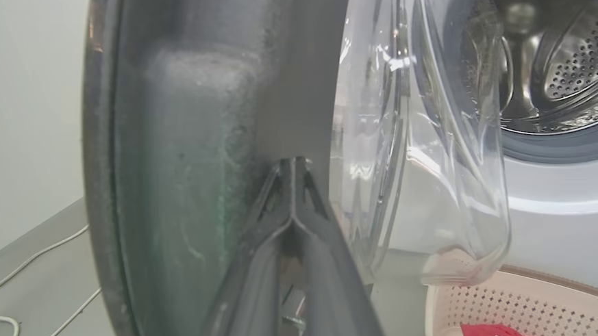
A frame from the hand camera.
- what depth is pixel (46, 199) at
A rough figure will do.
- It's 84 centimetres away.
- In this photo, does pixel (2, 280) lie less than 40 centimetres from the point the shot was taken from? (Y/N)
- N.
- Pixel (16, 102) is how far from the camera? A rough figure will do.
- Roughly 73 centimetres from the viewpoint.
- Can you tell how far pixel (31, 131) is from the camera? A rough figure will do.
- Estimated at 77 centimetres.
